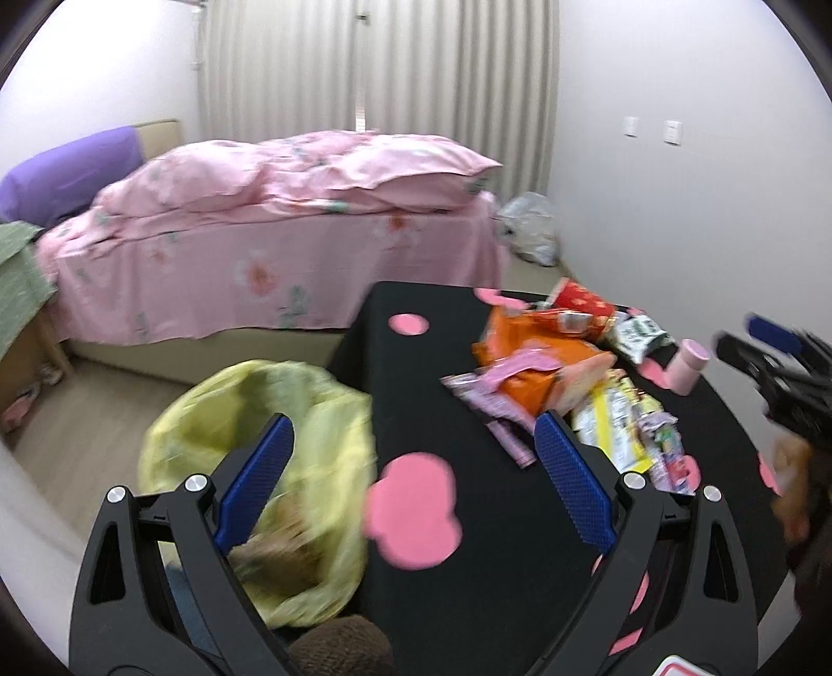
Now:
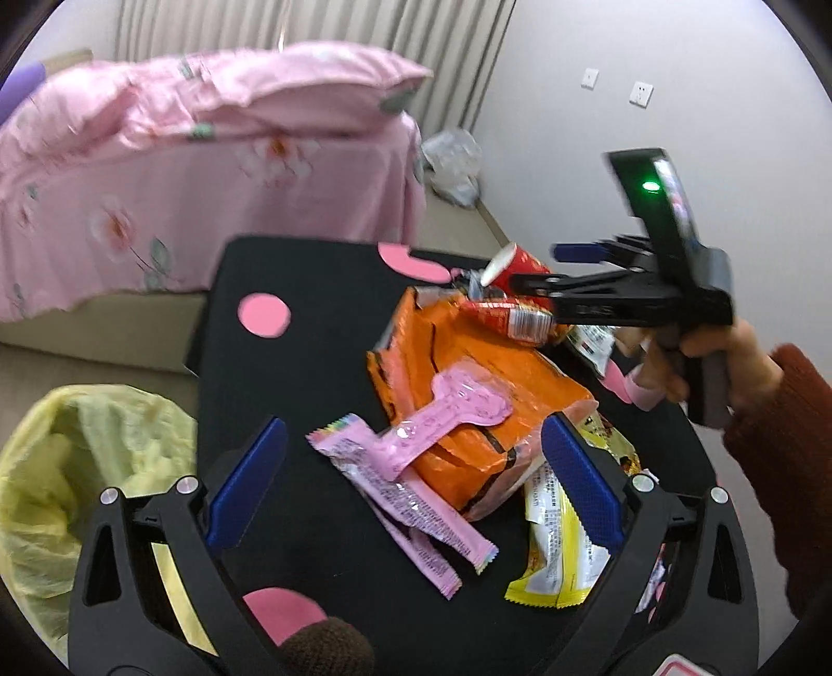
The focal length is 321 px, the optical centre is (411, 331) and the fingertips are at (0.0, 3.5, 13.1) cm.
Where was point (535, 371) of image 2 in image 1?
[578, 349]
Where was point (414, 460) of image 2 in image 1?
[502, 381]
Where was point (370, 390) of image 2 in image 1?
[474, 363]
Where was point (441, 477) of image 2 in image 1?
[518, 390]
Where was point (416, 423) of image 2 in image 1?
[503, 365]
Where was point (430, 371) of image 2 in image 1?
[512, 347]
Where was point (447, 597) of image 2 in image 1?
[522, 467]
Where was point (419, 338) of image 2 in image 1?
[505, 331]
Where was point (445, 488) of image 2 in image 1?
[521, 397]
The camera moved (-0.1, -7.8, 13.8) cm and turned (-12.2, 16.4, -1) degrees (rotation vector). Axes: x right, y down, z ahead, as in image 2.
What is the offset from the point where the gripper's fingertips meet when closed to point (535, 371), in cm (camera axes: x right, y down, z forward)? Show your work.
Same point in image 1: (578, 349)
Lens distortion: noticeable, but triangulation still works here
Without the rotation = (578, 349) rotated by (12.2, -16.4, 1) degrees = (475, 283)
Disparity in y = 283 - 371 = -88 px
Pixels from centre = 283 - 331 = -48 px
Depth = (focal length * move down - pixels from centre * move ahead) / disparity = (321 * (-7.8) - (-48) * 13.8) / (-88) = (-2503.8 - (-662.4)) / (-88) = -1841.4 / (-88) = 20.9 cm
Right of the camera: about 8.6 cm
Down from the camera: about 2.7 cm
From the fingertips = (right, down, depth) - fingertips = (8.6, 2.7, 20.9) - (0.0, 3.5, 13.1) = (8.6, -0.8, 7.8) cm
Between the fingers? no
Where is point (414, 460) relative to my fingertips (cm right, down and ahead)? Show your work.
Same point in image 1: (502, 381)
Lens distortion: small
Without the rotation = (502, 381) rotated by (12.2, -16.4, 1) degrees = (407, 312)
Disparity in y = 312 - 460 = -148 px
Pixels from centre = 312 - 331 = -19 px
Depth = (focal length * move down - pixels from centre * move ahead) / disparity = (321 * (-7.8) - (-19) * 13.8) / (-148) = (-2503.8 - (-262.2)) / (-148) = -2241.6 / (-148) = 15.1 cm
Right of the camera: about 0.1 cm
Down from the camera: about 6.4 cm
From the fingertips = (right, down, depth) - fingertips = (0.1, 6.4, 15.1) - (0.0, 3.5, 13.1) = (0.1, 2.9, 2.0) cm
Between the fingers? no
